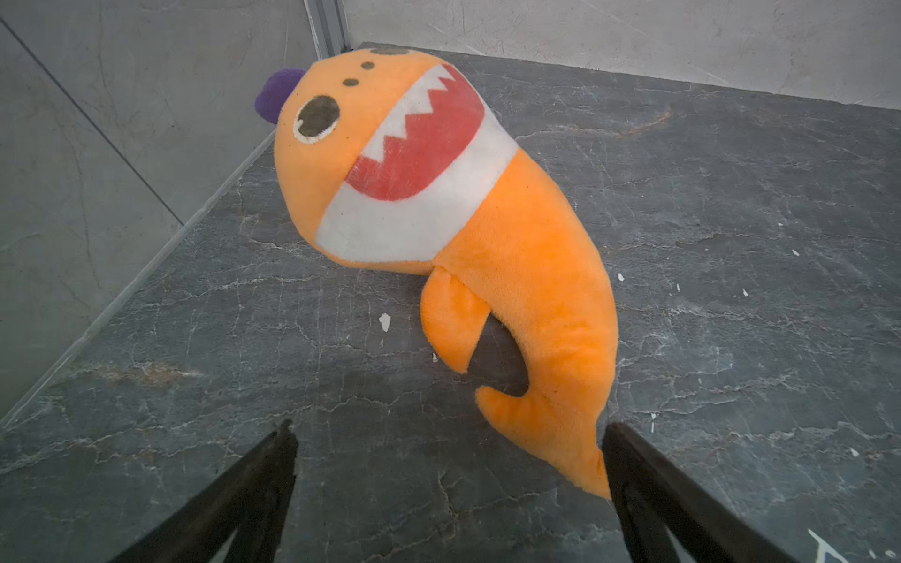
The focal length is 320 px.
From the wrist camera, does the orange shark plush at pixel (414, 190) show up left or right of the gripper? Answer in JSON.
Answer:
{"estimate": "left"}
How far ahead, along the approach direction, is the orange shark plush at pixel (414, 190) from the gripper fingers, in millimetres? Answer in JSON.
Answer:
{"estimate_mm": 75}
